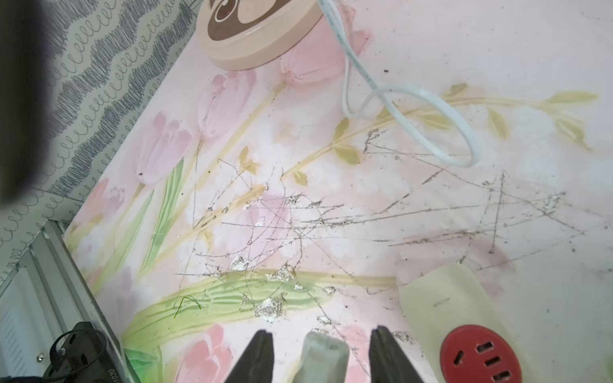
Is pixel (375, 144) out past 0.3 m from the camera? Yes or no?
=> no
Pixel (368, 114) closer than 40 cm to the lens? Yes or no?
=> yes
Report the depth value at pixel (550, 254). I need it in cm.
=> 16.2 cm
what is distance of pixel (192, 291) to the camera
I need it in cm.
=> 27.3 cm
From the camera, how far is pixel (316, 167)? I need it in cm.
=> 25.7 cm
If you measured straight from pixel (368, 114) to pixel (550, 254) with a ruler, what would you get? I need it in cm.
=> 16.6 cm
